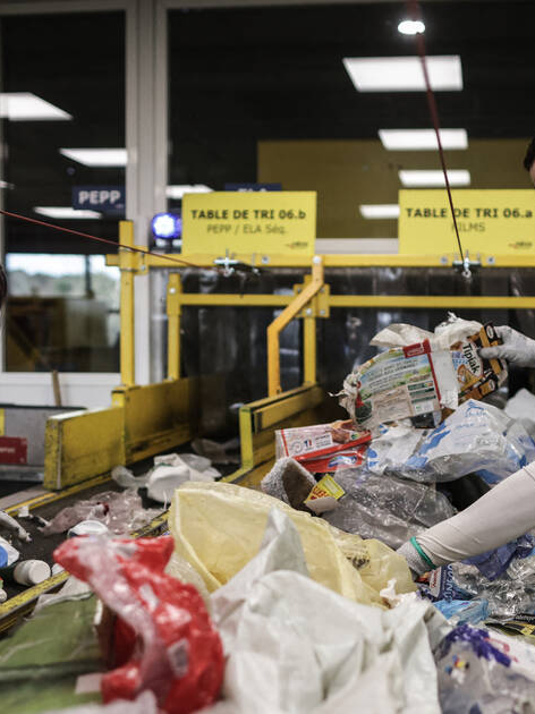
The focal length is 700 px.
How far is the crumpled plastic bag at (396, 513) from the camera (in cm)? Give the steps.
Endpoints: (335, 481), (455, 512)
Actual size ≈ 33.1 cm
Size in pixels = √((455 − 335)² + (512 − 481)²) = 124 px
Distance = focal length × actual size / size in pixels = 700 × 33.1 / 124 = 186.9 cm
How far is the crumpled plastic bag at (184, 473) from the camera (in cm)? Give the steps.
Endpoints: (146, 492), (209, 461)
Actual size ≈ 27.9 cm
Size in pixels = √((209 − 146)² + (492 − 461)²) = 70 px
Distance = focal length × actual size / size in pixels = 700 × 27.9 / 70 = 279.0 cm
